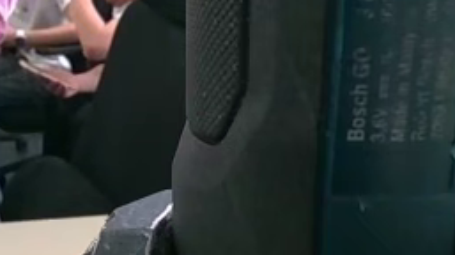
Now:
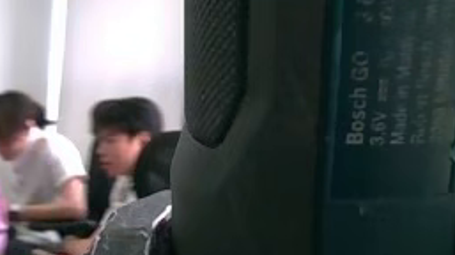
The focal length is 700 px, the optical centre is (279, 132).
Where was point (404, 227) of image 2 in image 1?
on the gripper
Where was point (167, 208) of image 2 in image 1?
on the gripper
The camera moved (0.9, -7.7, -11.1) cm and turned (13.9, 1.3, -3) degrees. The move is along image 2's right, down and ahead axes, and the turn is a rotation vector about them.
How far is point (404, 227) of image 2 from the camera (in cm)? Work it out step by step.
Match in image 1: it moves with the camera, so can't triangulate
Estimated depth ~ 6.7 cm
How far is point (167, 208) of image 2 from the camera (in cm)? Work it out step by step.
Match in image 1: it moves with the camera, so can't triangulate
Estimated depth ~ 8.1 cm
